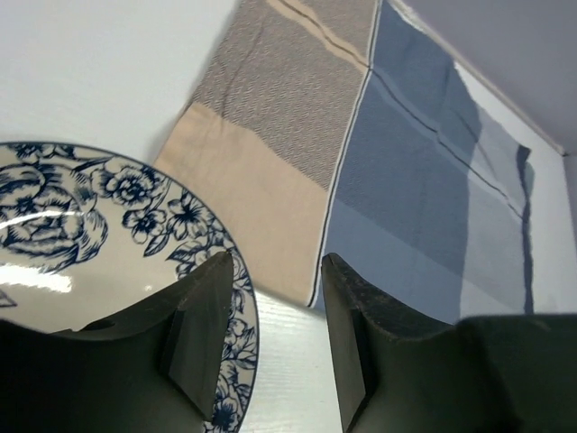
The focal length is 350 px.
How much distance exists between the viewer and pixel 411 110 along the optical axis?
0.423 m

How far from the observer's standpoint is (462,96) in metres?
0.520

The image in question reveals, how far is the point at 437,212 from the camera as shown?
41.3cm

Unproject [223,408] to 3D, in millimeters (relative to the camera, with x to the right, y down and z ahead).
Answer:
(-41, 113, 212)

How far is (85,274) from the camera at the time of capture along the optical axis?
196mm

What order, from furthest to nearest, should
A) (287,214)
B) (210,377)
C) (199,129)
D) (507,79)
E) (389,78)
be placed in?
(507,79), (389,78), (287,214), (199,129), (210,377)

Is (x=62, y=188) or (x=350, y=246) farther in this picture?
(x=350, y=246)

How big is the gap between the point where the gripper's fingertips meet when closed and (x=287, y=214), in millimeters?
135

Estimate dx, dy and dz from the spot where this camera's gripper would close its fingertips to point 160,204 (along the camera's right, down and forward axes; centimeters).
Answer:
(-7.7, -2.7, 7.4)

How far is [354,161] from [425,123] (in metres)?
0.154

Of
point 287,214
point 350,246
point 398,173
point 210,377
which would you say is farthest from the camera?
point 398,173

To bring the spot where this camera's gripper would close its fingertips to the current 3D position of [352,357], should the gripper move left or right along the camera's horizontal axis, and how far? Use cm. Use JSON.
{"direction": "right", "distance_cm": 1.7}

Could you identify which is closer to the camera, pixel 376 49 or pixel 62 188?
pixel 62 188

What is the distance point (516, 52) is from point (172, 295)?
66.8cm

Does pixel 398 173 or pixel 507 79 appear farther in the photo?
pixel 507 79

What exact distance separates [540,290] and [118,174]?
0.597 metres

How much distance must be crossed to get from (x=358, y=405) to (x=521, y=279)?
54.0cm

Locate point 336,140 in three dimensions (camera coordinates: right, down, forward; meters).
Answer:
(0.043, -0.077, 0.334)

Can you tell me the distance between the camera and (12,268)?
0.588 ft

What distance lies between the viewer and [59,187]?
0.639 ft

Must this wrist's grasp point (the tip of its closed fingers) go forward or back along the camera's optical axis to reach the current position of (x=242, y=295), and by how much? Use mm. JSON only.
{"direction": "forward", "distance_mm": 85}

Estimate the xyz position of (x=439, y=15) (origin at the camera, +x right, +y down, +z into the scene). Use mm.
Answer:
(217, -300, 509)

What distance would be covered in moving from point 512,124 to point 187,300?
710 mm

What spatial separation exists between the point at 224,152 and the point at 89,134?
3.50 inches

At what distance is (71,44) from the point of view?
0.724 ft

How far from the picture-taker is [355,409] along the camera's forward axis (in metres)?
0.070

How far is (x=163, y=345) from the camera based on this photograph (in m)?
0.066
